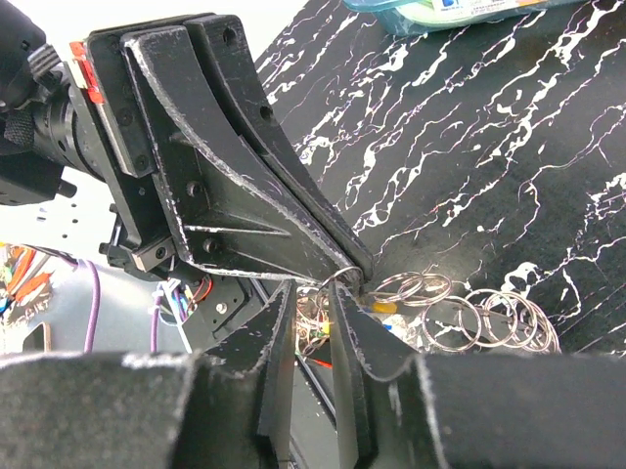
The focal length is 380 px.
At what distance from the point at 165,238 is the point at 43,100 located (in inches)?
3.53

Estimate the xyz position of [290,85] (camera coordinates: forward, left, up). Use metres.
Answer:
(0.577, 0.041, 0.232)

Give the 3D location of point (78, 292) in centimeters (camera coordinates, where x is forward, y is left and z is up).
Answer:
(68.9, 43.2, -9.8)

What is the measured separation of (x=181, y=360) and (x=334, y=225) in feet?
0.406

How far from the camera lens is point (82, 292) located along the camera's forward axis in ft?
2.236

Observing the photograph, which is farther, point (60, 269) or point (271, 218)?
point (60, 269)

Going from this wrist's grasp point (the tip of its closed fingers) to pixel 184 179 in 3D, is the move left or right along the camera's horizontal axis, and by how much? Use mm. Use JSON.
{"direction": "left", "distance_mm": 53}

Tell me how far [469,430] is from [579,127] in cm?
41.6

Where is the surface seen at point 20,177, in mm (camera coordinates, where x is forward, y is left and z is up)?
(214, 168, 35)

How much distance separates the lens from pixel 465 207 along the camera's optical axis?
0.385m

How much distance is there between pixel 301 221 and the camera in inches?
5.90

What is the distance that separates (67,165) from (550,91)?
41.9cm

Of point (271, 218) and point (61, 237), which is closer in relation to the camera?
point (271, 218)

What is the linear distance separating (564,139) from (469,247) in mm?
134

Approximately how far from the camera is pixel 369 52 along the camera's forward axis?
51.7 cm

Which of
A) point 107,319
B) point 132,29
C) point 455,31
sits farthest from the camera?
point 107,319

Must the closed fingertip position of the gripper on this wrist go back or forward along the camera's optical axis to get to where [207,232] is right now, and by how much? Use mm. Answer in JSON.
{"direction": "forward", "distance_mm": 25}

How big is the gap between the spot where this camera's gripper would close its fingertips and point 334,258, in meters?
0.015

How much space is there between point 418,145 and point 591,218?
18.5 centimetres

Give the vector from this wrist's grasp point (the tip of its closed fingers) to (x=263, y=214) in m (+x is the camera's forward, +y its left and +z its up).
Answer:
(0.008, 0.020, 0.029)

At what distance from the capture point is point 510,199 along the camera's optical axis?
1.199 feet

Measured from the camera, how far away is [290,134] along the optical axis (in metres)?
0.544

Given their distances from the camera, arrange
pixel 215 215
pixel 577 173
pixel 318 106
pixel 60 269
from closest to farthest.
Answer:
pixel 215 215
pixel 577 173
pixel 318 106
pixel 60 269

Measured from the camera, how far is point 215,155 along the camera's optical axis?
14.0cm

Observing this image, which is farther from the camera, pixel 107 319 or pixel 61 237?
pixel 107 319

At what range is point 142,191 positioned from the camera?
16.2cm

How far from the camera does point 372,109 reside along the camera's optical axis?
48.3cm
